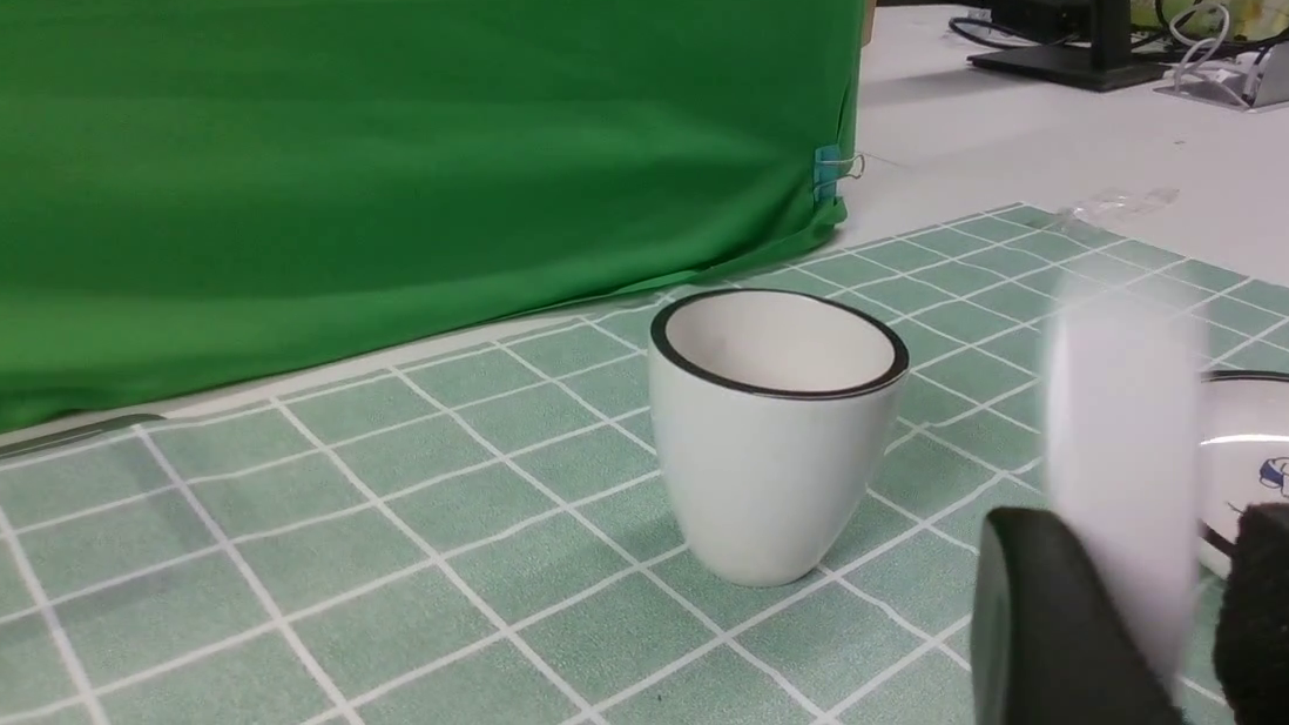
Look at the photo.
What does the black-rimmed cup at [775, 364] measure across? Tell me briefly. Probably around 68 millimeters.
